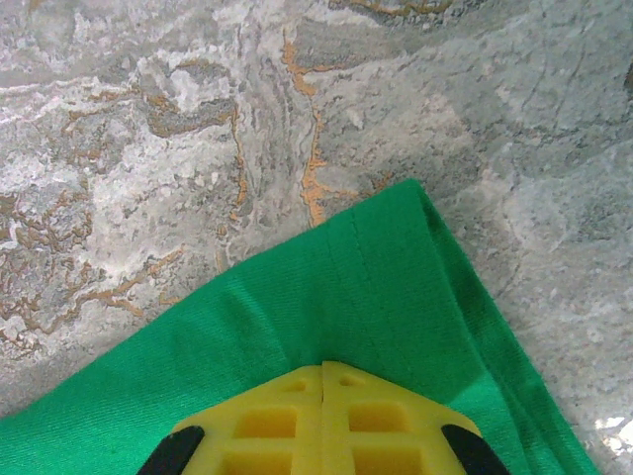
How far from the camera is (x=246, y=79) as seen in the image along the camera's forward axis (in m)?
0.094

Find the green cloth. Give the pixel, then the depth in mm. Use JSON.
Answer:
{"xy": [376, 287], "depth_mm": 85}

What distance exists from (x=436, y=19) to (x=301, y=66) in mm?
32

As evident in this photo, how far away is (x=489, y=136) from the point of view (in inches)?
3.27

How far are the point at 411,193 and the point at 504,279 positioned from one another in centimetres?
2.8

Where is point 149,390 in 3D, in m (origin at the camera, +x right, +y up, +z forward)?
(-0.044, -0.040, 0.100)

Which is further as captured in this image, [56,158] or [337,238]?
[56,158]

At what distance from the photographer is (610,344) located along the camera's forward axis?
82 millimetres

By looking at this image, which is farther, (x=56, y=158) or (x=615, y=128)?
(x=56, y=158)

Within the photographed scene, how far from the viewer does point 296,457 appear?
2.22 inches

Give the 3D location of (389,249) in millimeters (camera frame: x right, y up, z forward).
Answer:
(15, -3, 84)

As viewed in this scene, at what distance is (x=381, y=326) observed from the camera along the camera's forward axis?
0.085 meters

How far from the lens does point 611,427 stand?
83mm

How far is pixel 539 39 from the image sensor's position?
0.079 m

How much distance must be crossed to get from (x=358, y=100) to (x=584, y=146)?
4.9cm

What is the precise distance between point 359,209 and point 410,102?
0.026 metres

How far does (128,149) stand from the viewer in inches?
4.07
